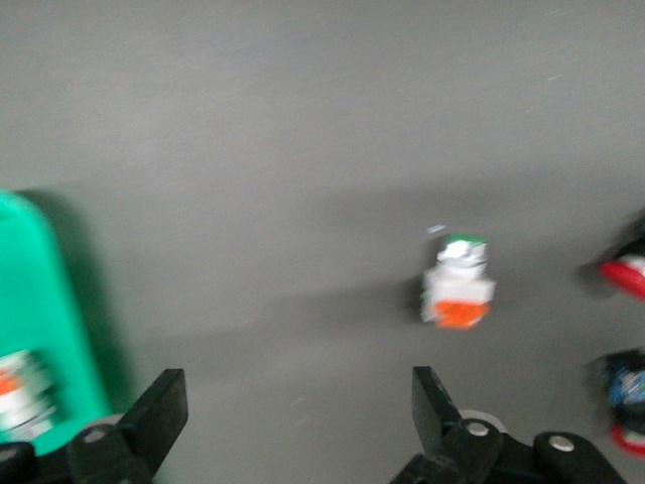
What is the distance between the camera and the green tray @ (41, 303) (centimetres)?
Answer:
About 29.8 cm.
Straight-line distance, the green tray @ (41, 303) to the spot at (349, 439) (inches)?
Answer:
About 10.7 in.
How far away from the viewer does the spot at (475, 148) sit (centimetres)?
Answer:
About 27.6 cm.
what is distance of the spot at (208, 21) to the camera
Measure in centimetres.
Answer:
About 25.3 cm.
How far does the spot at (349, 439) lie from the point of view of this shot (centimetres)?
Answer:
About 33.6 cm.
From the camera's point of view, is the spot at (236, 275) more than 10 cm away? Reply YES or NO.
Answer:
YES.
